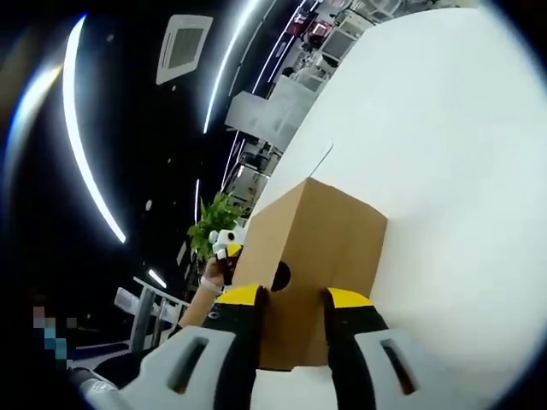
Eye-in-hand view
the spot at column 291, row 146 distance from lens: 0.95 metres.
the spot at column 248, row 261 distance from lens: 0.19 metres.
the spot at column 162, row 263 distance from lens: 3.69 metres.
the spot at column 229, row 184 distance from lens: 6.19 metres.
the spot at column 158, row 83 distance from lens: 1.37 metres.
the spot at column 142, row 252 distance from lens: 2.82 metres.
